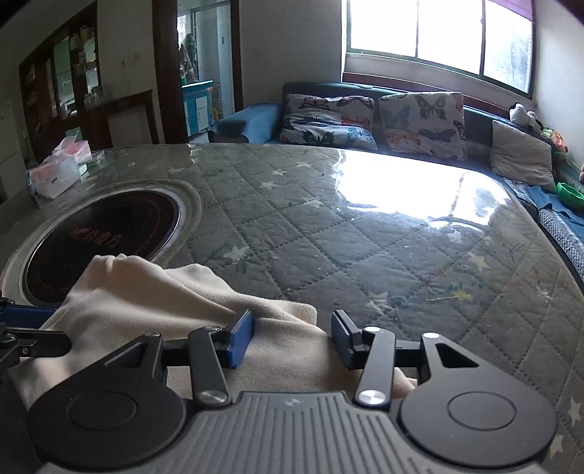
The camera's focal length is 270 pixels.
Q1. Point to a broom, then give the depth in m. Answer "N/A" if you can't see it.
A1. N/A

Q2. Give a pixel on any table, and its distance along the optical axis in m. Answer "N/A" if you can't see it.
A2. [365, 237], 0.256 m

